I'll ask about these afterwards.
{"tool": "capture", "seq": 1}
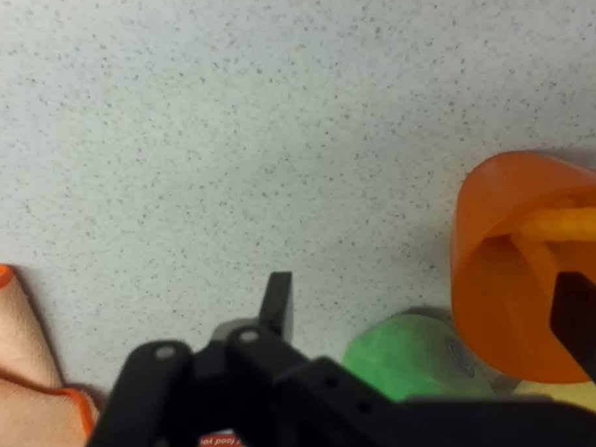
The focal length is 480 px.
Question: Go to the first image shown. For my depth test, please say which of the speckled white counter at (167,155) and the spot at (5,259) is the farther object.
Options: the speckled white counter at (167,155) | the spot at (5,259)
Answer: the spot at (5,259)

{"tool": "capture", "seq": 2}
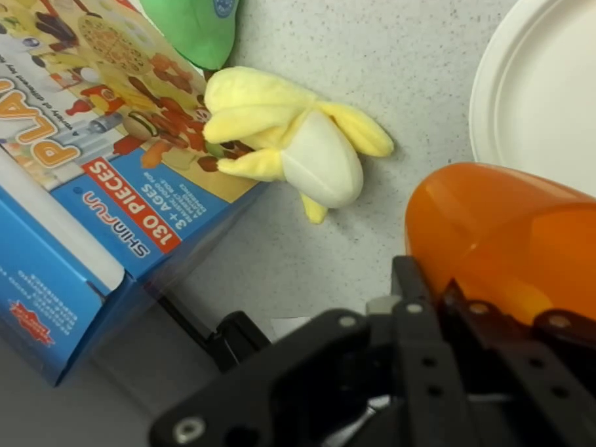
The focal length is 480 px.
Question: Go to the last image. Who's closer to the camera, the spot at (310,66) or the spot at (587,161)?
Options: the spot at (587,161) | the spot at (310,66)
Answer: the spot at (587,161)

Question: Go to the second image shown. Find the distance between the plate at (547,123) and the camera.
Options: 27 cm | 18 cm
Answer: 27 cm

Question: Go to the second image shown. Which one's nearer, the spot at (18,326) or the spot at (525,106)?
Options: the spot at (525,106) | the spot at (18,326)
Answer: the spot at (525,106)

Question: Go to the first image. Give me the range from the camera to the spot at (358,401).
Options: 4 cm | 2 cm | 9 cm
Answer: 9 cm

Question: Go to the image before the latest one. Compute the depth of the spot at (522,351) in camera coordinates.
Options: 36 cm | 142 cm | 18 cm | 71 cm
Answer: 18 cm

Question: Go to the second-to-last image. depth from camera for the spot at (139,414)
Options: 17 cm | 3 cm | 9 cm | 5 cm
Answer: 9 cm

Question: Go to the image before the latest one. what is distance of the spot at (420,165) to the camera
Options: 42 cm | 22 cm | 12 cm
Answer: 22 cm

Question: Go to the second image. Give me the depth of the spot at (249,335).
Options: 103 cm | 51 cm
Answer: 51 cm

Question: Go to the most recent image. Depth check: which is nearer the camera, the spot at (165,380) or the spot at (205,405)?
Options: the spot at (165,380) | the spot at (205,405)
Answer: the spot at (205,405)

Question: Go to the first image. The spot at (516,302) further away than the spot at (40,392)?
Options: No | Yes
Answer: No

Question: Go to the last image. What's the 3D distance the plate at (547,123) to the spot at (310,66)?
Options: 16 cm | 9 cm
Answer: 16 cm

